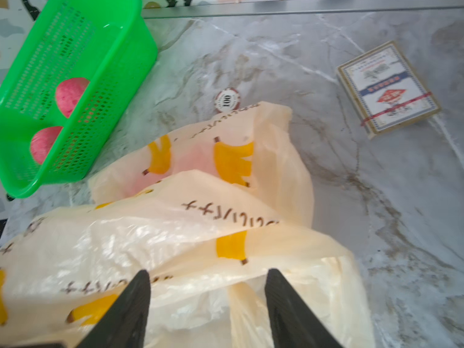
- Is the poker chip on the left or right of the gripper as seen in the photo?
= right
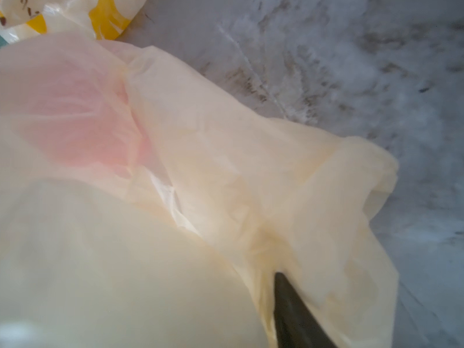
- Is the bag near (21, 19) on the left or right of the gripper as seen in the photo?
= left
